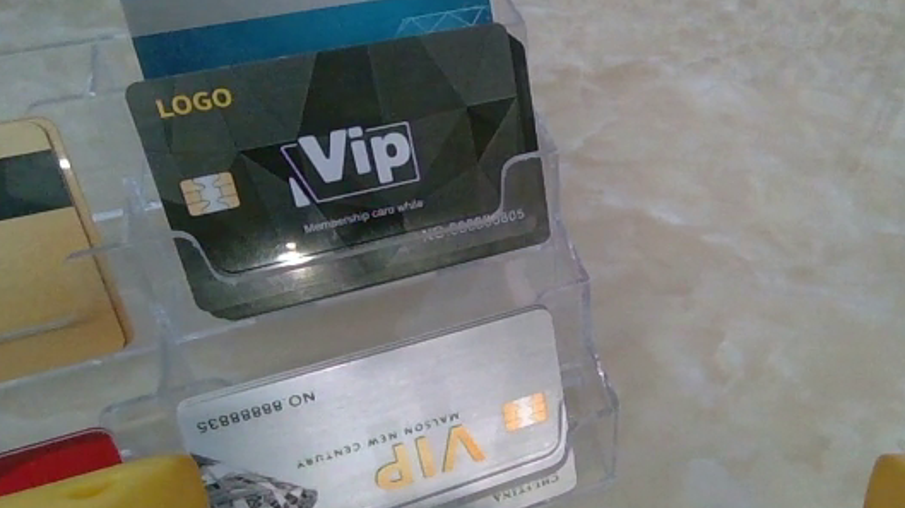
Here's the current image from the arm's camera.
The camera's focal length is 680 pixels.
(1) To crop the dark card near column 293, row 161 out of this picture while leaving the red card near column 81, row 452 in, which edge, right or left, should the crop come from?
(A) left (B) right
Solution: B
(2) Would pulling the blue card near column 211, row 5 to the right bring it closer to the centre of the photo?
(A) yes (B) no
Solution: A
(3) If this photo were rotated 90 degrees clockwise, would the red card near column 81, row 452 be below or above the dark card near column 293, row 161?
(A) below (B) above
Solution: B
